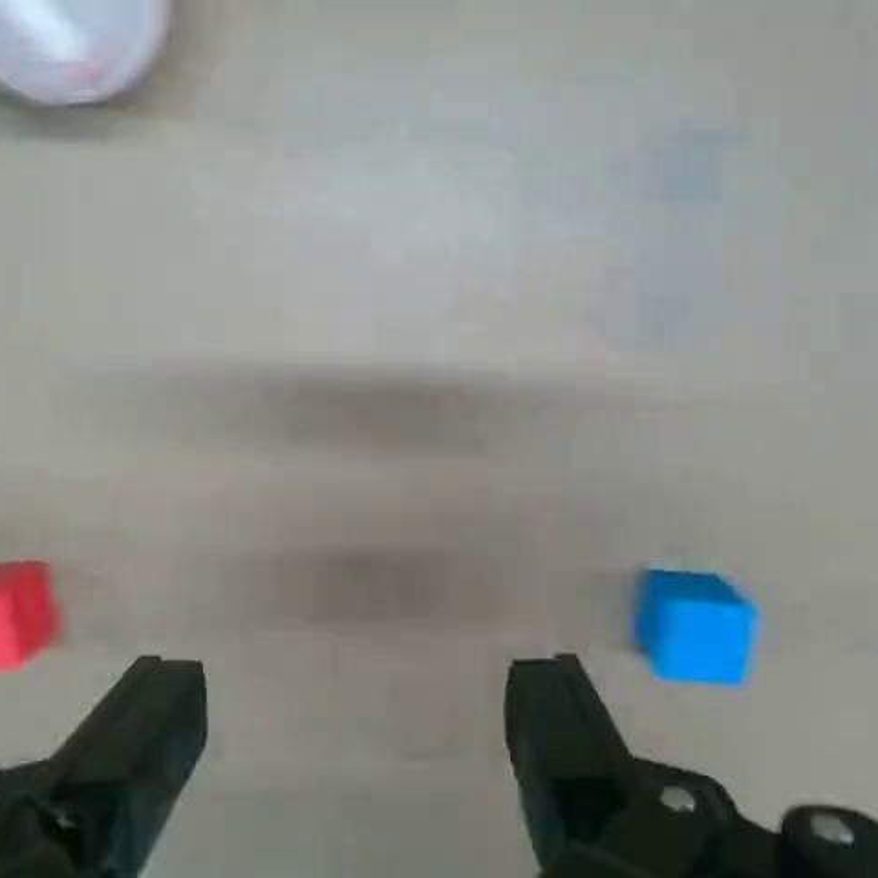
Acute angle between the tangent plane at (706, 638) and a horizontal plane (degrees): 3
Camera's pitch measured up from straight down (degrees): 11
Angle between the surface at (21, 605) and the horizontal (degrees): 88
